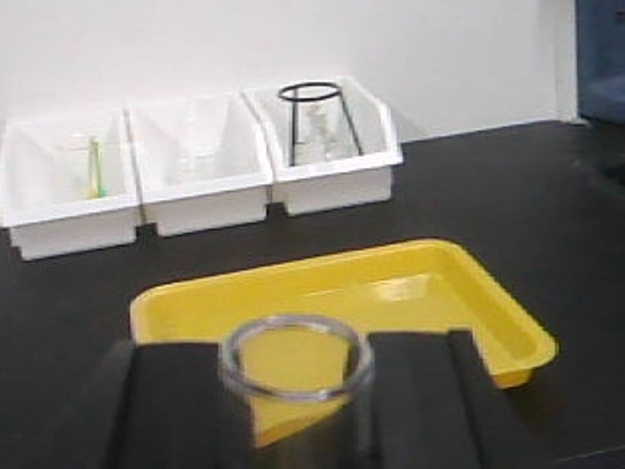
Query: Of the spot at pixel [255, 147] and the spot at pixel [565, 265], which is a longer way from the camera?
Result: spot at pixel [255, 147]
Query: What's the as-the-crow-flies distance from the spot at pixel [255, 147] to the spot at pixel [565, 265], in m?
Result: 0.379
Query: How far does the spot at pixel [91, 261] lie from the point of view of this shot, in m?
Result: 1.103
Query: Depth estimate for the spot at pixel [369, 267], please. Measure in m.
Result: 0.974
Query: Depth estimate for the spot at pixel [279, 39], please. Measure in m.
Result: 1.307
Query: From the camera, how far is the spot at pixel [259, 453], in m?
Result: 0.106
Query: How far away from the viewer does the spot at pixel [57, 207] sit, in m?
Result: 1.091
Query: How much distance lies between the spot at pixel [57, 207] and the spot at pixel [91, 261], point to point, in m?
Result: 0.071
